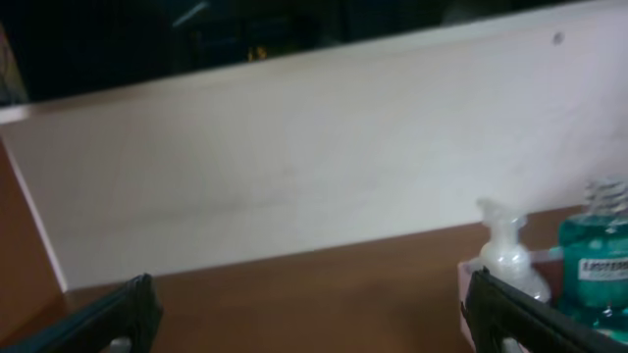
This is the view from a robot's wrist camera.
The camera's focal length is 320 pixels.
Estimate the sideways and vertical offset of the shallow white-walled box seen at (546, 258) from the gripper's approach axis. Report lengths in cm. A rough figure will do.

26 centimetres right; 17 centimetres down

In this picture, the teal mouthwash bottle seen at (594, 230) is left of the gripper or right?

Right

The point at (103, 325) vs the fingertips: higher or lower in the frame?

Lower

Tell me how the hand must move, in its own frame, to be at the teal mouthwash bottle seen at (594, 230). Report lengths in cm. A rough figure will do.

28 centimetres right; 11 centimetres down; 19 centimetres forward

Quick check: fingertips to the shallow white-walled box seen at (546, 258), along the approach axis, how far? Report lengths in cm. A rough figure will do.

Around 21 centimetres

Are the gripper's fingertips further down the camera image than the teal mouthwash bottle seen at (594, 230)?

Yes

